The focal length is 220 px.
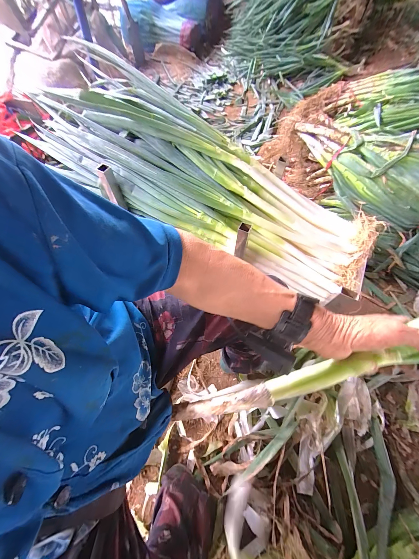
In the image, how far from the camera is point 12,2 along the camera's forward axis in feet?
3.390

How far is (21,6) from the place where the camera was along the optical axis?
1.245 m

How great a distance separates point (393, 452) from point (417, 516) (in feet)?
0.429

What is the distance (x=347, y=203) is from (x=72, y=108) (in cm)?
94.6

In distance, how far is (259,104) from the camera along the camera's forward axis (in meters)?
1.317

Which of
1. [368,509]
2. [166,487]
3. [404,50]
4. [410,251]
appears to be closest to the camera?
[166,487]

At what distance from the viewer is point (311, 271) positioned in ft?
1.901

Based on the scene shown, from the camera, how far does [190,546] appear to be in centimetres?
41.3

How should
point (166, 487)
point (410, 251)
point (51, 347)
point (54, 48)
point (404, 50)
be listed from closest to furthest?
1. point (51, 347)
2. point (166, 487)
3. point (410, 251)
4. point (54, 48)
5. point (404, 50)

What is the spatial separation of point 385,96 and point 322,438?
1.428 metres

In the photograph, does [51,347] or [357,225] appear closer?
[51,347]

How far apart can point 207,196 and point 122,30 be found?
2.229 m

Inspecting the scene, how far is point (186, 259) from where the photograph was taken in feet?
0.844

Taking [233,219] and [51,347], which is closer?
[51,347]

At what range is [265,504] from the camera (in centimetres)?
58.0

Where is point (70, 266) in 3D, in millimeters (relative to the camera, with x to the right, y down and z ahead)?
(-107, -10, 169)

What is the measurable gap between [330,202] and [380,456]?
870mm

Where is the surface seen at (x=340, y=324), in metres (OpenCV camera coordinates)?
(0.154, 0.053, 0.256)

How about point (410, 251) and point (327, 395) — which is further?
point (410, 251)

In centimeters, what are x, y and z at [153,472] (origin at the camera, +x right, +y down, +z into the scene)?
(-16.1, 55.9, 63.2)

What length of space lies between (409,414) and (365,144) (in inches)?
36.24

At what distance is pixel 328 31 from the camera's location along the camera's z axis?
53.93 inches

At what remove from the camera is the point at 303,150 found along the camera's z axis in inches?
36.01
